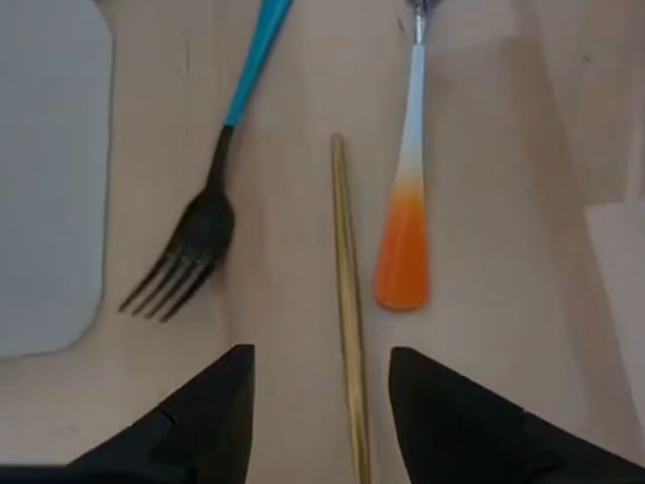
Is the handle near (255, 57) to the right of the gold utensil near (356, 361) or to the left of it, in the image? left
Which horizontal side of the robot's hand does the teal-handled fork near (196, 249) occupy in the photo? left
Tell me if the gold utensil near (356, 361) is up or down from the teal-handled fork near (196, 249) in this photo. down
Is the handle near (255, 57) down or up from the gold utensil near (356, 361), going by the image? up
